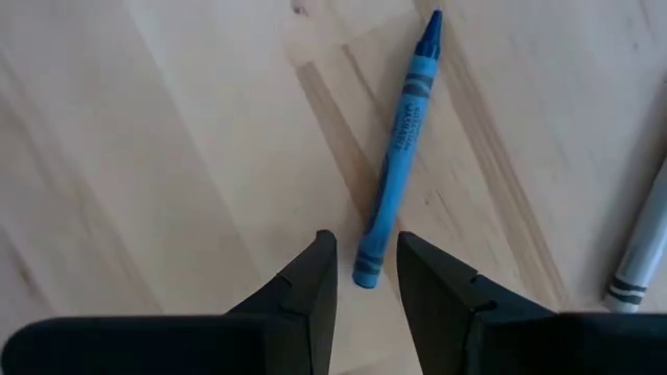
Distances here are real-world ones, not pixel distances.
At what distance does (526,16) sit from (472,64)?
21 mm

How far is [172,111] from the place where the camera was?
12.0 centimetres

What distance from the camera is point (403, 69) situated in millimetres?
110

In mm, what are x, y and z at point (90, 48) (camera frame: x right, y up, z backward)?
(-89, 49, -118)

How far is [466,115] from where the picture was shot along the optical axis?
111mm

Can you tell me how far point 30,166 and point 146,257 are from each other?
57 millimetres

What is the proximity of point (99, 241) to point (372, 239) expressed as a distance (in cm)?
10.8

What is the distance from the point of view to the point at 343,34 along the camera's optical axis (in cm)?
11.0

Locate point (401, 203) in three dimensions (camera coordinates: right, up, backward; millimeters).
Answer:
(22, -6, -118)

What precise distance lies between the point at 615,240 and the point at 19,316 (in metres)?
0.23

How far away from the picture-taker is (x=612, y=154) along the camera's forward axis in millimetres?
109

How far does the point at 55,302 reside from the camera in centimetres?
13.9

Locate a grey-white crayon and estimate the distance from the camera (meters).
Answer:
[638,250], 0.110 meters

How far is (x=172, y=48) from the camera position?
116mm

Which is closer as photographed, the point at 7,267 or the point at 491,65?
the point at 491,65

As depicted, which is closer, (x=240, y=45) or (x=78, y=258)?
(x=240, y=45)

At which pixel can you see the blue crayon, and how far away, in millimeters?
(401, 147), 108 millimeters

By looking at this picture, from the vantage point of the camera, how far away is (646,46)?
10.2 cm
